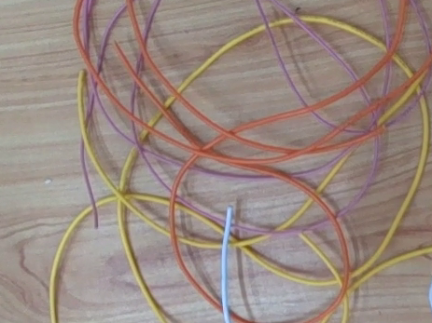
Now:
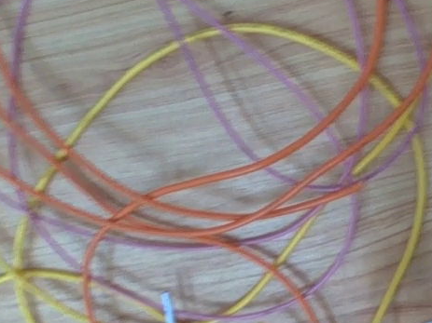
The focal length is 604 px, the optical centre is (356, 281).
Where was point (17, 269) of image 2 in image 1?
[121, 191]
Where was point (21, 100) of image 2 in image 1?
[148, 62]
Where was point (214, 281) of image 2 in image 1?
[267, 206]
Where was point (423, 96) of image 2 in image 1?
[429, 70]
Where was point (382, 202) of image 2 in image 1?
[397, 147]
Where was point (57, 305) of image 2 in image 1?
[147, 221]
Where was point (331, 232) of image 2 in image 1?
[358, 169]
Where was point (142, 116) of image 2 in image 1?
[229, 79]
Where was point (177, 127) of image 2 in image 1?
[254, 88]
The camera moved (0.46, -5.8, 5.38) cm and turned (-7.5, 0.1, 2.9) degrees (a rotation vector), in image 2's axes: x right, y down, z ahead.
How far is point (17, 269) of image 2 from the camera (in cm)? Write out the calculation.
Match in image 1: (121, 191)
Lens distortion: small
Corrected for the turn = (121, 191) rotated by (7.5, -0.1, -2.9) degrees = (107, 121)
Parallax in y = 121 - 269 = -148 px
Pixels from centre = 121 - 281 = -160 px
Depth = (focal length · move down - pixels from centre · move ahead) / parallax = (604 · (-5.8) - (-160) · 5.38) / (-148) = (-3503.2 - (-860.8)) / (-148) = -2642.4 / (-148) = 17.9 cm
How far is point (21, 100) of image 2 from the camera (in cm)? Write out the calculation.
Match in image 1: (148, 62)
Lens distortion: small
Corrected for the turn = (148, 62) rotated by (7.5, -0.1, -2.9) degrees = (121, -21)
Parallax in y = -21 - 100 = -121 px
Pixels from centre = -21 - 281 = -302 px
Depth = (focal length · move down - pixels from centre · move ahead) / parallax = (604 · (-5.8) - (-302) · 5.38) / (-121) = (-3503.2 - (-1624.76)) / (-121) = -1878.44 / (-121) = 15.5 cm
